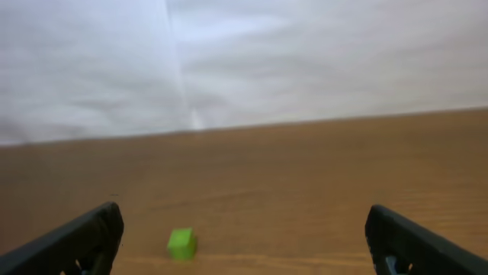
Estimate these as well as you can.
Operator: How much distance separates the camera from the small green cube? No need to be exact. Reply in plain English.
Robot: Its depth is about 13 in.
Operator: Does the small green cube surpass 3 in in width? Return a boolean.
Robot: false
